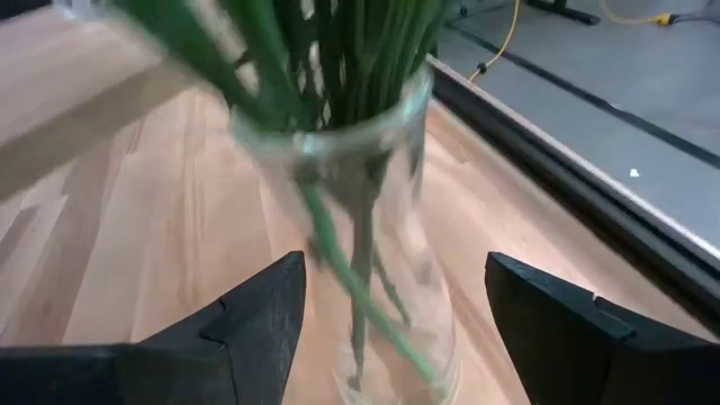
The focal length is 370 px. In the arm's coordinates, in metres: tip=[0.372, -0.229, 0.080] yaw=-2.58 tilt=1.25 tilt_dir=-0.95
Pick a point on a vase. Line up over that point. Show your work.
Vase: at (343, 173)
Going straight down, the gripper lands at: (421, 383)
Error right in the picture ≈ -0.011 m
Error up in the picture ≈ 0.003 m
Picture right, in the arm's axes = (cos(yaw), sin(yaw)) = (cos(-2.58), sin(-2.58)) = (-0.846, -0.533)
Picture up, in the arm's axes = (-sin(yaw), cos(yaw)) = (0.533, -0.846)
Move = error right * picture right + error up * picture up = -0.011 * (-0.846, -0.533) + 0.003 * (0.533, -0.846) = (0.011, 0.003) m
New position = tip + move = (0.372, -0.229) + (0.011, 0.003) = (0.383, -0.226) m
Distance to move = sqrt(0.011^2 + 0.003^2) = 0.011 m
Lined up already (within 0.02 m)? 0.011 < 0.02, so yes
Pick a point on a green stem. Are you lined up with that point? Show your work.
Green stem: at (406, 350)
Going straight down, the gripper lands at: (421, 383)
Error right in the picture ≈ -0.005 m
Error up in the picture ≈ 0.011 m
Picture right, in the arm's axes = (cos(yaw), sin(yaw)) = (cos(-2.58), sin(-2.58)) = (-0.846, -0.533)
Picture up, in the arm's axes = (-sin(yaw), cos(yaw)) = (0.533, -0.846)
Move = error right * picture right + error up * picture up = -0.005 * (-0.846, -0.533) + 0.011 * (0.533, -0.846) = (0.010, -0.007) m
New position = tip + move = (0.372, -0.229) + (0.010, -0.007) = (0.382, -0.236) m
Distance to move = sqrt(0.010^2 + (-0.007)^2) = 0.012 m
Lined up (within 0.02 m)? 0.012 < 0.02, so yes
